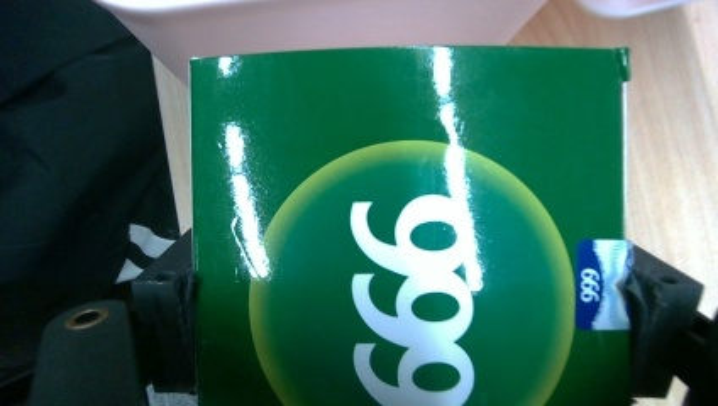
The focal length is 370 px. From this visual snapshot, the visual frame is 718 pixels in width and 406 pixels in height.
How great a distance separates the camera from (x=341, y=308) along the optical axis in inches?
2.55

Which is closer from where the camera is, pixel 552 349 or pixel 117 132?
pixel 552 349

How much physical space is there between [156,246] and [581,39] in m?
0.348

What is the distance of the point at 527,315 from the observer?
0.065 m

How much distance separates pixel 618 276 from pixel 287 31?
107 mm

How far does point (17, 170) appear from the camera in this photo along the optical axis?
211 millimetres

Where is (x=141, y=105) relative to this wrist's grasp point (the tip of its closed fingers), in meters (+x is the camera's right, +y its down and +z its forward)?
(-0.151, -0.070, 0.128)

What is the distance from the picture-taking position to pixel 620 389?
0.219ft

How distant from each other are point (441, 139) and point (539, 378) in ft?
0.151

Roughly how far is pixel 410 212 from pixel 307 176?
1.9 cm

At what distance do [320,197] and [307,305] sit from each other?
0.063 ft

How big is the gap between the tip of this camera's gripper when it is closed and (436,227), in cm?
4.9

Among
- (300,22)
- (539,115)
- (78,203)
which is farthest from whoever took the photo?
(78,203)

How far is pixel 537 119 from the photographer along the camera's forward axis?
0.064 meters

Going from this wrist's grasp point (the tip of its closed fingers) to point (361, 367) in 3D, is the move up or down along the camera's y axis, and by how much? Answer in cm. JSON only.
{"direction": "down", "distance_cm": 2.3}

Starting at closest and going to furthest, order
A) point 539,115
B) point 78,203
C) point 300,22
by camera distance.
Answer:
point 539,115, point 300,22, point 78,203

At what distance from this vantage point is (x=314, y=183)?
0.064 m

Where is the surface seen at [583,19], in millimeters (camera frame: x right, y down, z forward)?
(147, -120, 239)

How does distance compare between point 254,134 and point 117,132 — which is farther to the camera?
point 117,132

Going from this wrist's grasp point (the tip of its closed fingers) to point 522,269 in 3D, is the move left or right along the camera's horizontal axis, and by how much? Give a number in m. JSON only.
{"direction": "right", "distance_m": 0.020}

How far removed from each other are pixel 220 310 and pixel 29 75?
0.262m

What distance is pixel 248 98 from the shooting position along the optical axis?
2.58 inches

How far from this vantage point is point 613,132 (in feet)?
0.212

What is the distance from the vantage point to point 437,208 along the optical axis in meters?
0.064

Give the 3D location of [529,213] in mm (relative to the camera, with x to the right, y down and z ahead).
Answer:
(30, 2, 64)

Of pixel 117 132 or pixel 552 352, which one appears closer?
pixel 552 352

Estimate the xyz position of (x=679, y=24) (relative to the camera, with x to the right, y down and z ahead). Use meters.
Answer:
(0.213, -0.118, 0.242)
